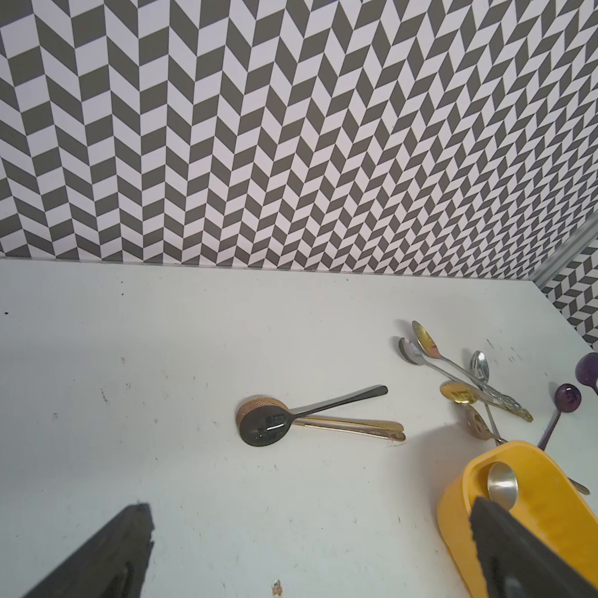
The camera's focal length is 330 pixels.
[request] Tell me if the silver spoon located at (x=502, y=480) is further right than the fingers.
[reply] yes
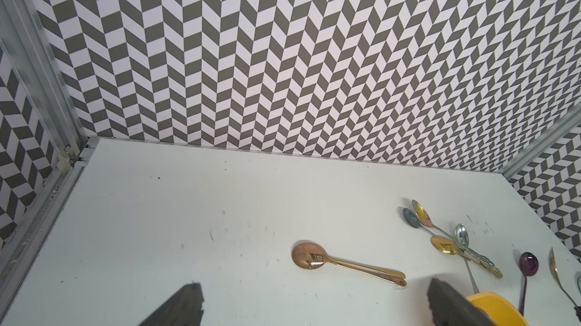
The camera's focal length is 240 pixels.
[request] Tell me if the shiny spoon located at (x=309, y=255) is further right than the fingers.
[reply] yes
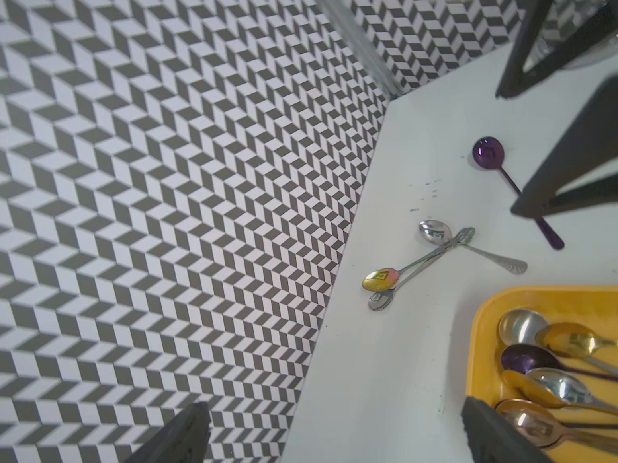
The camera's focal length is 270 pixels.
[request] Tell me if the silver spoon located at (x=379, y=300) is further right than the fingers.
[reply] yes
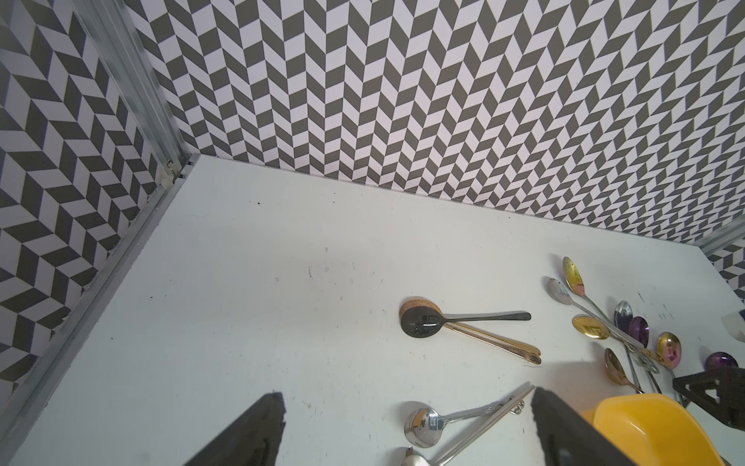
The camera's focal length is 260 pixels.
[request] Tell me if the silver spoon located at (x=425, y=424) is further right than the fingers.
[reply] yes
